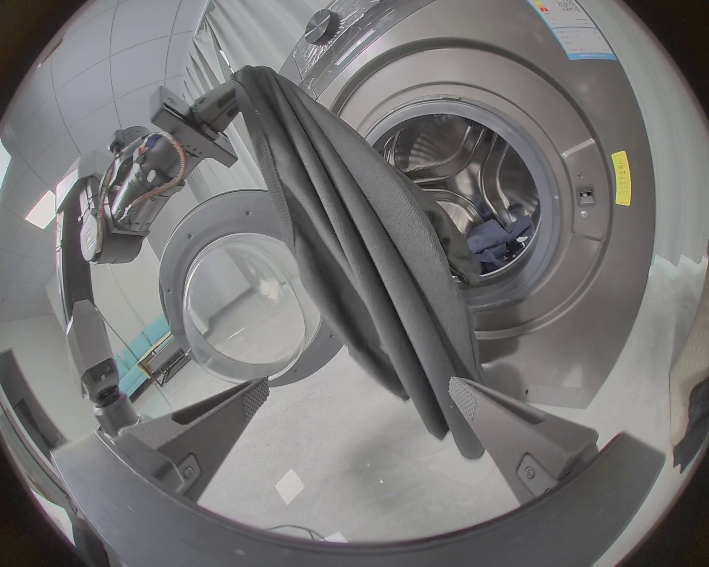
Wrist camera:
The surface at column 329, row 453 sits 38 centimeters from the camera.
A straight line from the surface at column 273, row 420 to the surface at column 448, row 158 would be 96 centimeters long.
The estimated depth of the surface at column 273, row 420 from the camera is 55 centimeters.
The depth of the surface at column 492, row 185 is 36 centimeters.
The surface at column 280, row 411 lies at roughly 58 centimeters from the camera.
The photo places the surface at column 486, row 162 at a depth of 34 centimeters.
